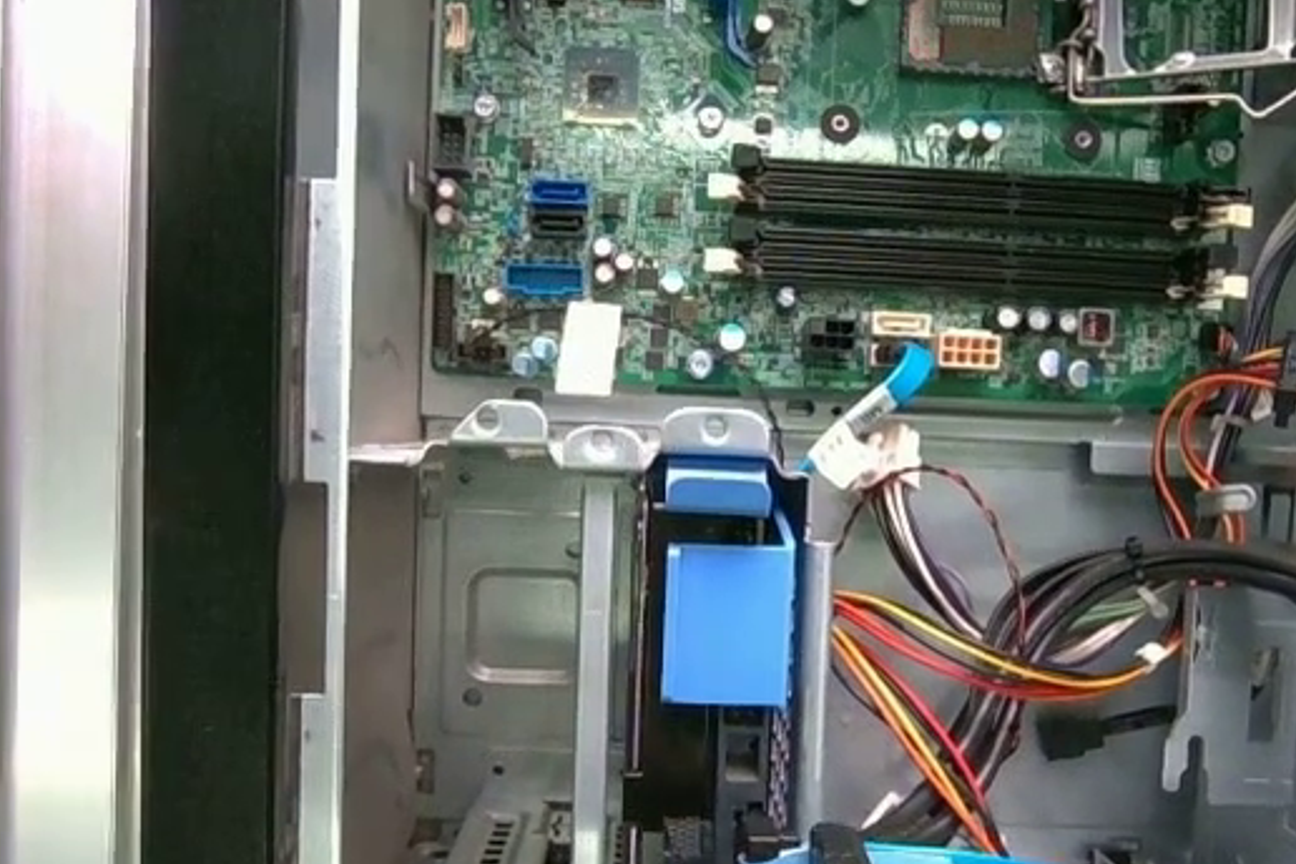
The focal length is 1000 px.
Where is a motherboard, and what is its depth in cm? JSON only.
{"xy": [749, 106], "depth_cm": 29.7}
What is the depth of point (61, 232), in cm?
30.6
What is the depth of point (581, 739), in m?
0.164
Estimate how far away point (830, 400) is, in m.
0.311
